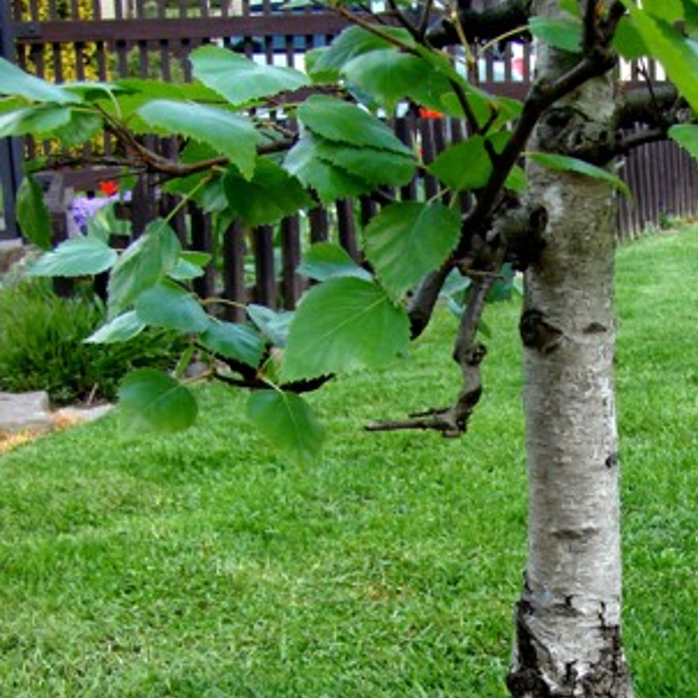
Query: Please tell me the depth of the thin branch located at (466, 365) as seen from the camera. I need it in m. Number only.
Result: 0.824
